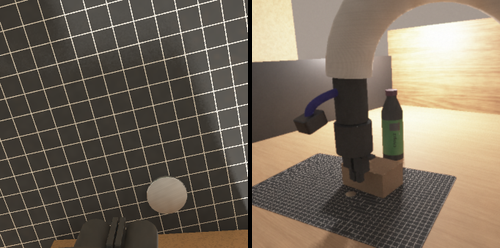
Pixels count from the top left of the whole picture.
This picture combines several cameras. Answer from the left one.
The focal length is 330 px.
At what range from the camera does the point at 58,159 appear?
0.543 ft

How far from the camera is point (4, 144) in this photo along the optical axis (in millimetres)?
166

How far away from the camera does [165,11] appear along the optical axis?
146 mm

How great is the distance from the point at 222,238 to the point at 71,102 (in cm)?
10.1

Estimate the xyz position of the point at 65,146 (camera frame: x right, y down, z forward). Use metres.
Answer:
(-0.029, 0.012, 0.164)

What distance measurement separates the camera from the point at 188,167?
0.162 metres

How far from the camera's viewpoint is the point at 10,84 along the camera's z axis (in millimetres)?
158

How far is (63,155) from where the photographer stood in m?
0.165

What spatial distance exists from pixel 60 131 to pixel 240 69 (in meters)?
0.090

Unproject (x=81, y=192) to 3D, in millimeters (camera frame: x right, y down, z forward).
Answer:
(-22, 36, 169)

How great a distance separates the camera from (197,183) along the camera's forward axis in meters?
0.164

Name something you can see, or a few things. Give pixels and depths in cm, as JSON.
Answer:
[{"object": "coin", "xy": [166, 194], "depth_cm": 16.4}]

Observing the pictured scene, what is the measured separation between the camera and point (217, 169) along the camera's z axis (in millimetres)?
161
